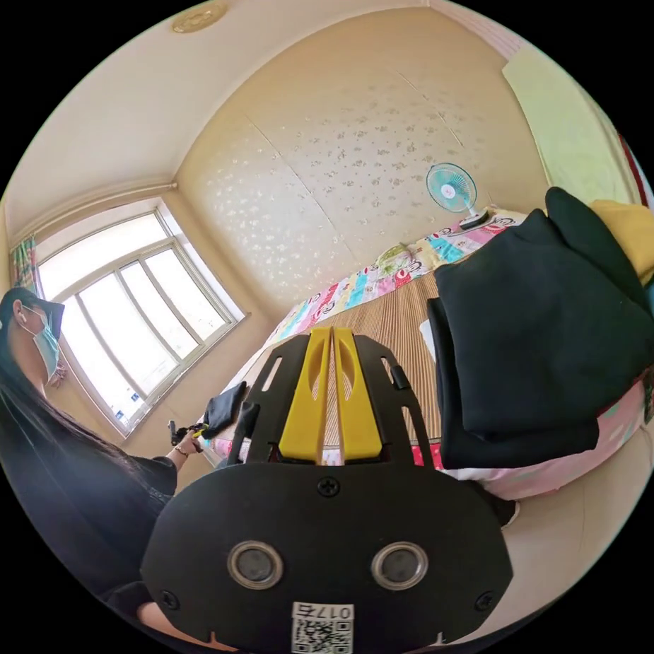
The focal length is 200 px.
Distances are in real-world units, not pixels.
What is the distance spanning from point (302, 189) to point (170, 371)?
197.9 centimetres

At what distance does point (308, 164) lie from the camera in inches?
50.81

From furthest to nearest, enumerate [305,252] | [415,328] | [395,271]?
[305,252] → [395,271] → [415,328]

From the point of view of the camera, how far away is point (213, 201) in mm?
1694

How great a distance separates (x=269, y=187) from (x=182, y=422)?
2173 millimetres

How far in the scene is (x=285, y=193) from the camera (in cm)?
147.8

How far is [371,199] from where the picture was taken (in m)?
1.316

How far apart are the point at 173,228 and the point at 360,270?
7.120ft

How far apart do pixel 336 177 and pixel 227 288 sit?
1558 millimetres

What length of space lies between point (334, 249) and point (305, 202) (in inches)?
18.65

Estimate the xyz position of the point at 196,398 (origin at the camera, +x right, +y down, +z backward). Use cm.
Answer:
(-116.7, 62.4, -146.8)

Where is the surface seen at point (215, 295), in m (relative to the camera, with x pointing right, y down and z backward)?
(-1.250, -0.365, -2.021)

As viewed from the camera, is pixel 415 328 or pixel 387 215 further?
pixel 387 215

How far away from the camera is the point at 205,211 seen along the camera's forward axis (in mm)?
1790

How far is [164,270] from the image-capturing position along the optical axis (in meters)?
1.664

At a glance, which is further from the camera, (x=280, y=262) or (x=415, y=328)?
(x=280, y=262)

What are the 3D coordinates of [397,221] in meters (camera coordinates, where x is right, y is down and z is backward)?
(0.536, -0.804, -1.338)

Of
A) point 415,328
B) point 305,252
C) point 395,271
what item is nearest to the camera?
point 415,328

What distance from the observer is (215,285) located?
197.3cm

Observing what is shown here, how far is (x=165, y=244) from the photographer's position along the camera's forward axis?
1.687 meters

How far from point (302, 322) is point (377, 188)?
1168mm

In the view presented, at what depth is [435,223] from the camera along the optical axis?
1241 millimetres
